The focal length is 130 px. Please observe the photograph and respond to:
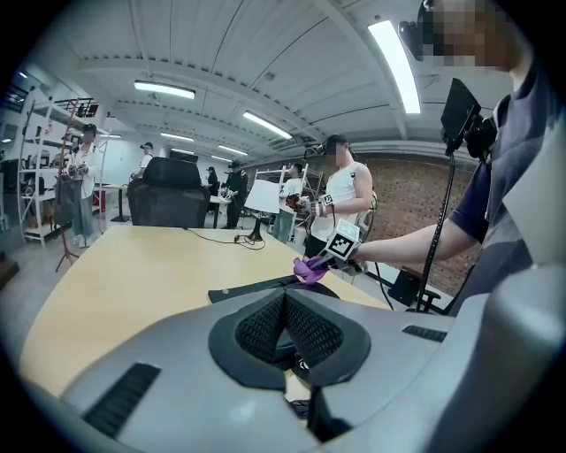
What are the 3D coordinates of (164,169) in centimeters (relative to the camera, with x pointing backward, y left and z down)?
(-60.5, 70.2, -33.2)

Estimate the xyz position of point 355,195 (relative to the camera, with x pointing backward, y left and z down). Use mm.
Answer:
(-744, -441, -177)

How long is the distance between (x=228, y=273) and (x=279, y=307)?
399 mm

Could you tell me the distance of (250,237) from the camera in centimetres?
82.3

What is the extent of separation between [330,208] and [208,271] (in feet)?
2.158

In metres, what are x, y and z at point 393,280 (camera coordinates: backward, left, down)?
(-1.922, -2.049, 1.035)

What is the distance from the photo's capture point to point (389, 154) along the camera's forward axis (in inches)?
84.86

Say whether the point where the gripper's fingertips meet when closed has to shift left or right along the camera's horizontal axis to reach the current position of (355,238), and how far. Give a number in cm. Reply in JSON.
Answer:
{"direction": "right", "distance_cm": 17.8}

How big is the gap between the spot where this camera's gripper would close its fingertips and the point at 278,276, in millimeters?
413

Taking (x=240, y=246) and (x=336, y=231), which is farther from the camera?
(x=240, y=246)

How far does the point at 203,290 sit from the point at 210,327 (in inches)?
13.80

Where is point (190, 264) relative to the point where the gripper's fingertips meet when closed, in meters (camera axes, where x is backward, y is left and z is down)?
(-0.302, 0.339, 0.088)

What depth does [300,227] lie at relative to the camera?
345.7 centimetres

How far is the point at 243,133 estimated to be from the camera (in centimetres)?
366.6

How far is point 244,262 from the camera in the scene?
0.535 metres

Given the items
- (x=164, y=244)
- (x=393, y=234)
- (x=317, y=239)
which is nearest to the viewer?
(x=164, y=244)

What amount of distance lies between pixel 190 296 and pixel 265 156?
5.486 m

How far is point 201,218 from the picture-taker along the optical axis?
0.827m

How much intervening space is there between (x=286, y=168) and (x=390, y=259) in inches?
164.82

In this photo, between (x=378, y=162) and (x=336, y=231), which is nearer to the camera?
(x=336, y=231)

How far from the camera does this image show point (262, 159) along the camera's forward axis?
5.065 metres

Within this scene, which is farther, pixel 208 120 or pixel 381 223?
pixel 208 120

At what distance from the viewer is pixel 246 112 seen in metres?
2.105

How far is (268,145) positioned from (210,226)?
11.027ft

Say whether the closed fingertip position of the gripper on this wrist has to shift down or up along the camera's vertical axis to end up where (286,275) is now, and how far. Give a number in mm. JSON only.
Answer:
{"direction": "down", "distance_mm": 151}

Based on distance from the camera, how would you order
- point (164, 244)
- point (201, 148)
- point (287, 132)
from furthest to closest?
1. point (201, 148)
2. point (287, 132)
3. point (164, 244)

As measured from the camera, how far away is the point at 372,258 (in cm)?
31.2
